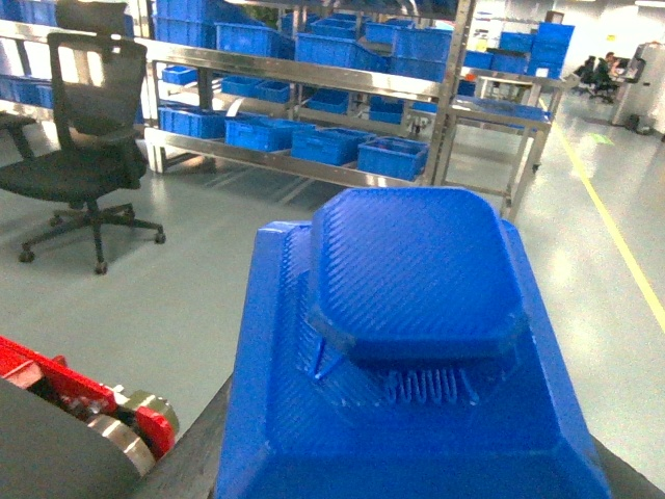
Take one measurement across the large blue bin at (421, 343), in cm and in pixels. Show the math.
Physical size ≈ 5.3 cm
Endpoints: (238, 343), (556, 343)
Size in the image = 556 - 238 = 318 px
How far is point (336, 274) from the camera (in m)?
0.07
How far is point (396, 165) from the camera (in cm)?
241.5
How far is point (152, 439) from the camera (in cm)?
40.5
